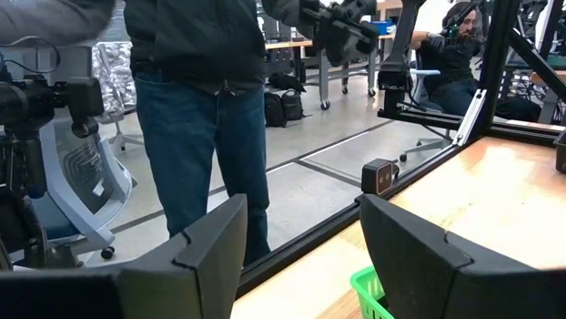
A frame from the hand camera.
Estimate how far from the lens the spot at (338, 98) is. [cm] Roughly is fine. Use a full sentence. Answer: Along the camera's viewing axis, the spot at (338, 98) is 500 centimeters out.
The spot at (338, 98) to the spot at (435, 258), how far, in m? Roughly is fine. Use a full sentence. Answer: In the real scene, the spot at (338, 98) and the spot at (435, 258) are separated by 5.13 meters, point to point.
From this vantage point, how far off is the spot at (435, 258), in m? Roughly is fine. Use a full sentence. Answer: The spot at (435, 258) sits 0.07 meters from the camera.
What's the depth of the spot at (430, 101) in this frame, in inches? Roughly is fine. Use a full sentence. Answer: The spot at (430, 101) has a depth from the camera of 90 inches.
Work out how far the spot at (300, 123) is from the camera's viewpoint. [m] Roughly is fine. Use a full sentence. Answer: The depth of the spot at (300, 123) is 3.79 meters.
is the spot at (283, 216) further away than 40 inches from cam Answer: Yes.
